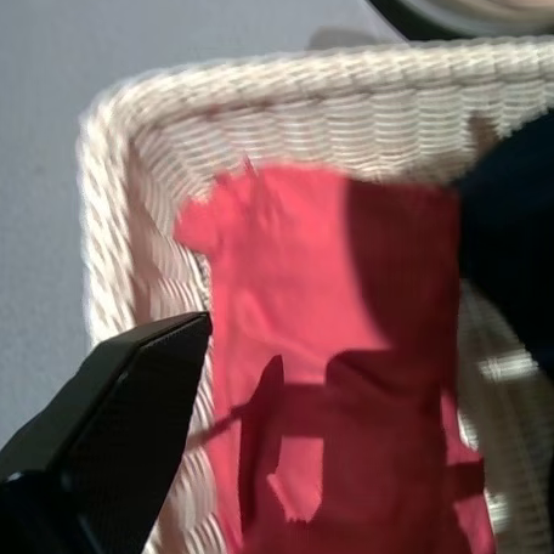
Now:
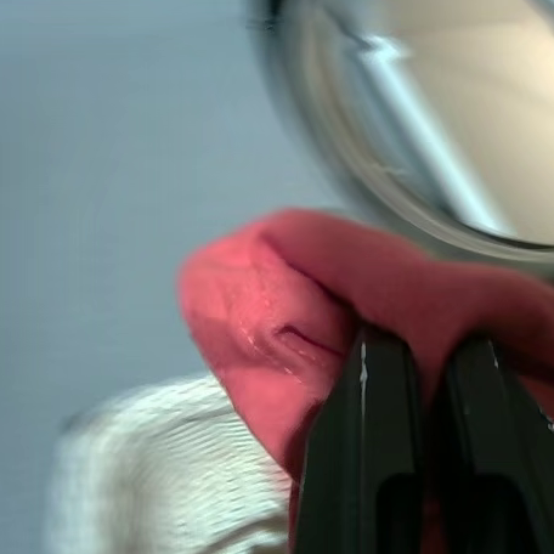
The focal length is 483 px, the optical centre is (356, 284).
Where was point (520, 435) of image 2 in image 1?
on the gripper
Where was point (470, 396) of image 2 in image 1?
on the gripper
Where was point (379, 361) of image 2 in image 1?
on the gripper
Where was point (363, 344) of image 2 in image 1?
on the gripper
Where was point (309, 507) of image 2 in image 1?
on the gripper
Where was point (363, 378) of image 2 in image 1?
on the gripper
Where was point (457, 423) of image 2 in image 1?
on the gripper
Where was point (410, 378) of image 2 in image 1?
on the gripper
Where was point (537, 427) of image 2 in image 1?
on the gripper
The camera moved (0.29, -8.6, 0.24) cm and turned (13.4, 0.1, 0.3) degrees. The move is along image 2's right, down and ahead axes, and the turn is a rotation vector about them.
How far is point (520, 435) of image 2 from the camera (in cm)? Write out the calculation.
In image 1: it moves with the camera, so can't triangulate
Depth by eye ~ 7.0 cm
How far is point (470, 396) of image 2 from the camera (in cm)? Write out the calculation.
In image 1: it moves with the camera, so can't triangulate
Depth by eye ~ 7.7 cm
